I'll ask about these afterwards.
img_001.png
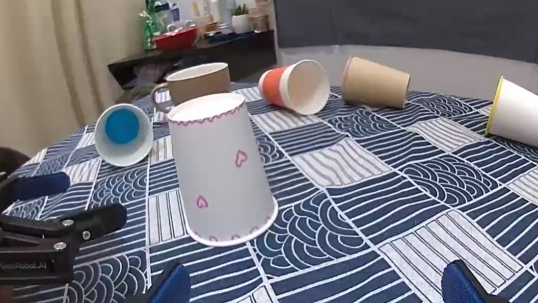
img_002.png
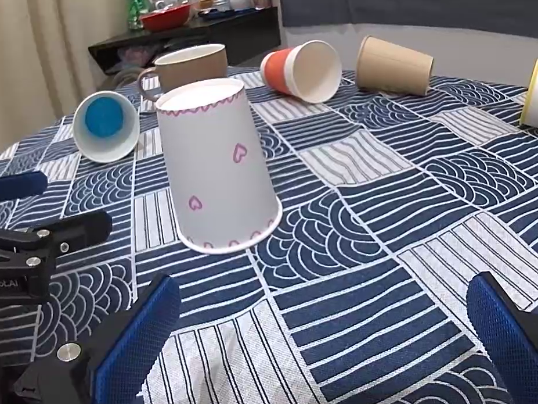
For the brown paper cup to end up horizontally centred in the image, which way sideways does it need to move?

left

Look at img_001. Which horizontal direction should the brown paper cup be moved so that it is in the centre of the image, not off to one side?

left

